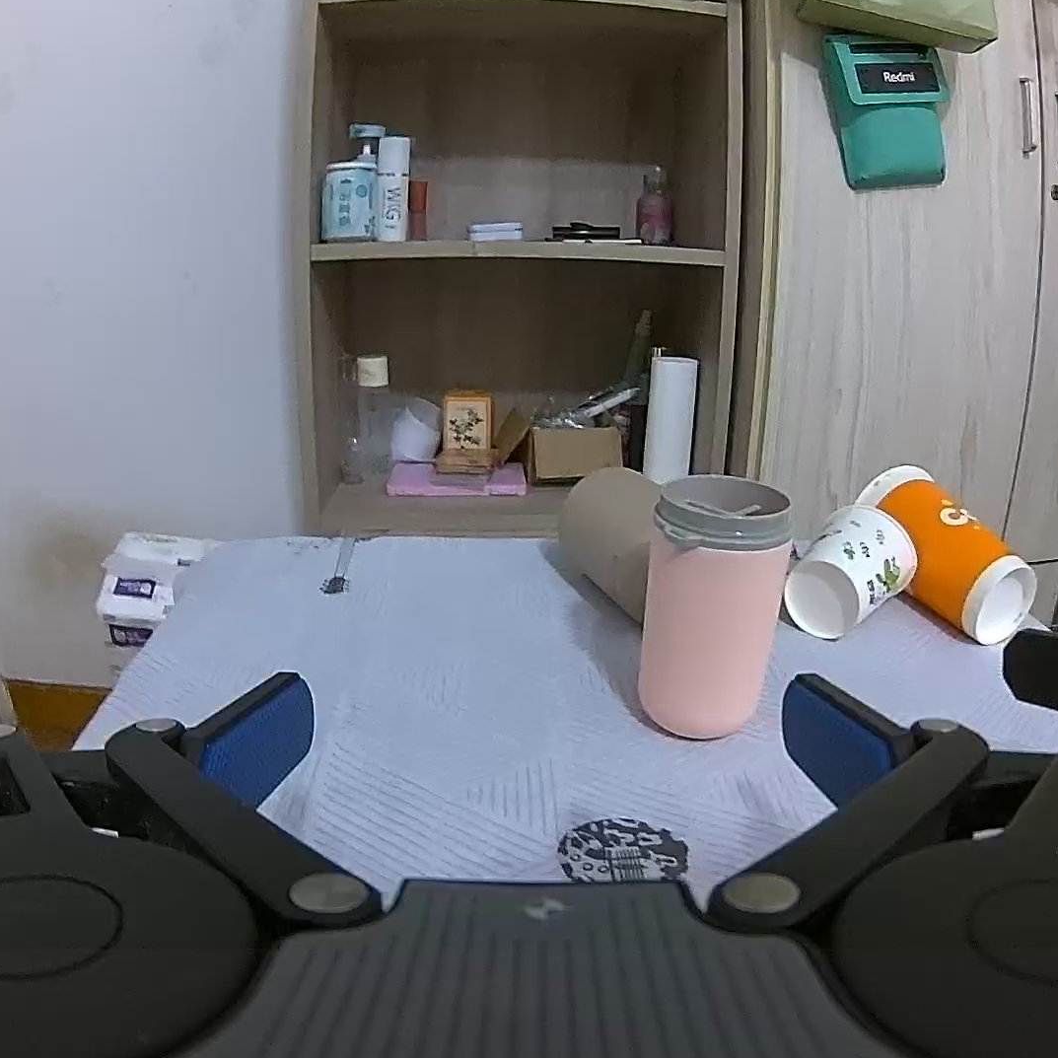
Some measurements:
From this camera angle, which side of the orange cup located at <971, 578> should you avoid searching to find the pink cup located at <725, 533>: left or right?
right

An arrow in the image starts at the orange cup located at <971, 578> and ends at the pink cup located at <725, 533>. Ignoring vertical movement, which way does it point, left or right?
left

